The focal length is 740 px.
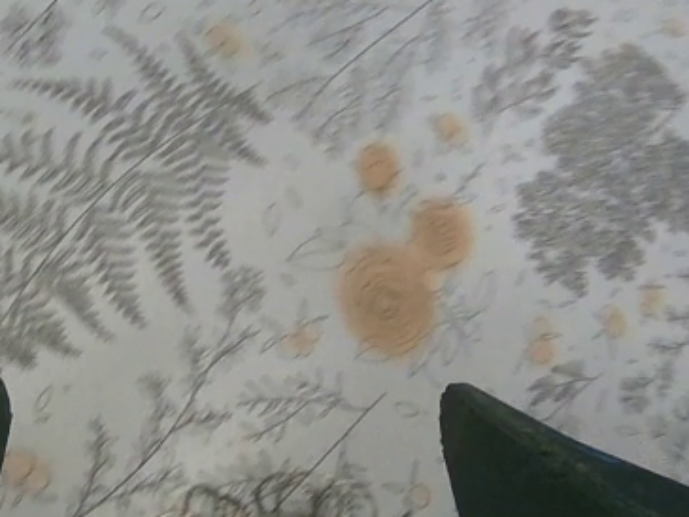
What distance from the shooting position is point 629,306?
36.7 cm

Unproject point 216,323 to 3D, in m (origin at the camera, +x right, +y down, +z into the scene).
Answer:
(-0.046, 0.023, 0.263)

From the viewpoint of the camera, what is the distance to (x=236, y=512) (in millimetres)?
249

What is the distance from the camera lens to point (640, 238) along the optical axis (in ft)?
1.257

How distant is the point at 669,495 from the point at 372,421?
19.6 centimetres

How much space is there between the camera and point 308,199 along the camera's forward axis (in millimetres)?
296

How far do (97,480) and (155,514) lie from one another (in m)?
0.023

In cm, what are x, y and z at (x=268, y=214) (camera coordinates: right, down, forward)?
(-2.9, -1.7, 28.6)

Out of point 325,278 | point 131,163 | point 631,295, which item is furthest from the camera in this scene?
point 631,295

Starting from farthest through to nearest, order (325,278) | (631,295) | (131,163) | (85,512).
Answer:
1. (631,295)
2. (325,278)
3. (131,163)
4. (85,512)

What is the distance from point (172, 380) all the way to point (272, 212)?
3.03 inches

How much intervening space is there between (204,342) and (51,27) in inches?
5.01

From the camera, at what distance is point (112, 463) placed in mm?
232

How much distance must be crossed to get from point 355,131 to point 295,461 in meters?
0.138

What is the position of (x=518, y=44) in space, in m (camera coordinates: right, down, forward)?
(0.081, -0.102, 0.377)

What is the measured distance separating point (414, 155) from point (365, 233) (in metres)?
0.046

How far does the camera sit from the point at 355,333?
291mm

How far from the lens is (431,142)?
1.097 ft

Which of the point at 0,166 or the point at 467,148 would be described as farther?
the point at 467,148

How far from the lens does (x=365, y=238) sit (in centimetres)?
30.4

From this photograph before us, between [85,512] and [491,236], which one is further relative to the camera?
[491,236]

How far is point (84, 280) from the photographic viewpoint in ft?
0.798

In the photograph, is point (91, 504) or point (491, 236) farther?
point (491, 236)
